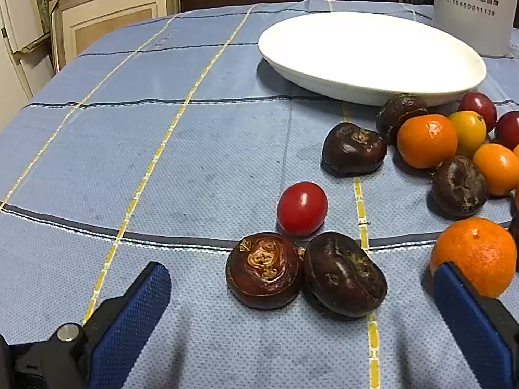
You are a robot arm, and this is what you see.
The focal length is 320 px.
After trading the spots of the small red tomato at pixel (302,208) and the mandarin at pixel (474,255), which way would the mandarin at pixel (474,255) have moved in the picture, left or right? Left.
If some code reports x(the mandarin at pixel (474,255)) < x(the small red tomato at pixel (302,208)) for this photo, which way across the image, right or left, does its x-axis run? Left.
